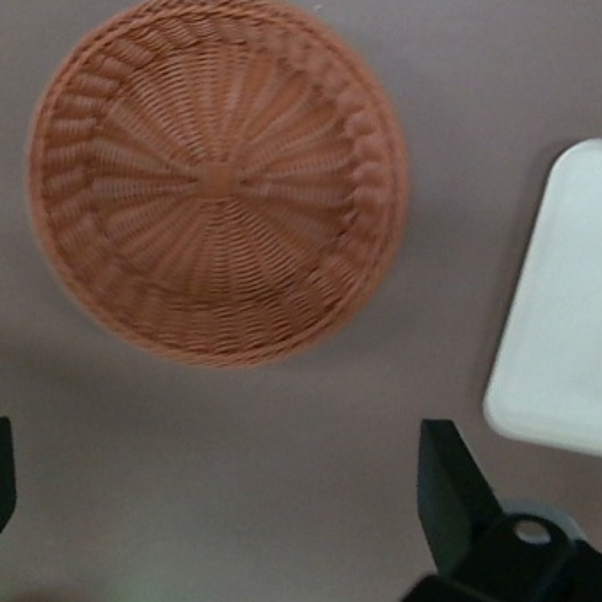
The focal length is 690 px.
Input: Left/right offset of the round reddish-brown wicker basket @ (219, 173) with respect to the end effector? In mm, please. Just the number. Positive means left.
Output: 29
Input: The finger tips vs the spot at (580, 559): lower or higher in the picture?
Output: higher
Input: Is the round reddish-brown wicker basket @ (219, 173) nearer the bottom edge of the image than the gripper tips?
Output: no
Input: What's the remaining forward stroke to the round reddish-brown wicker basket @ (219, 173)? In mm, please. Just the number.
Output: 405
